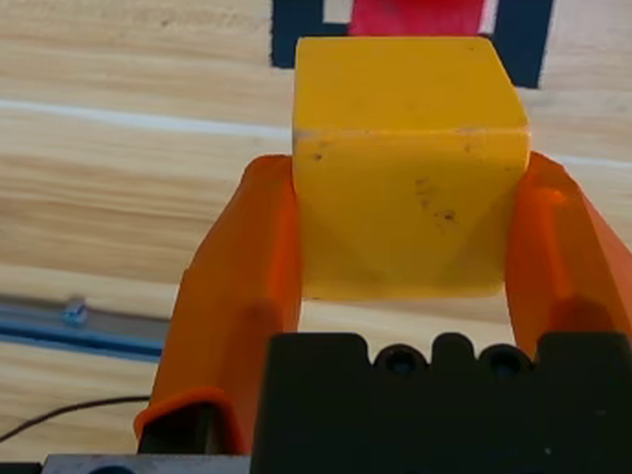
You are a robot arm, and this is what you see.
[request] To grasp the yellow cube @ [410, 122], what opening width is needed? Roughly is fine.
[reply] about 4 cm
